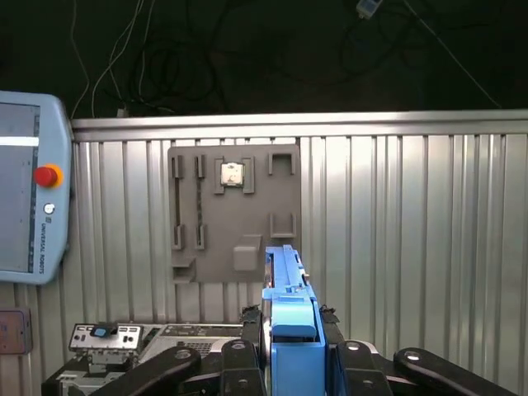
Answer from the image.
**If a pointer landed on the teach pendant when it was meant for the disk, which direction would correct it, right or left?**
right

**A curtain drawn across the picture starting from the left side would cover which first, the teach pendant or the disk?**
the teach pendant

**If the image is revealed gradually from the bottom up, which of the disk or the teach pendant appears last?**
the teach pendant

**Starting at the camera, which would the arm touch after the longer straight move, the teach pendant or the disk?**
the teach pendant

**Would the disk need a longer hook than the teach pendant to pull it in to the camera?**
no

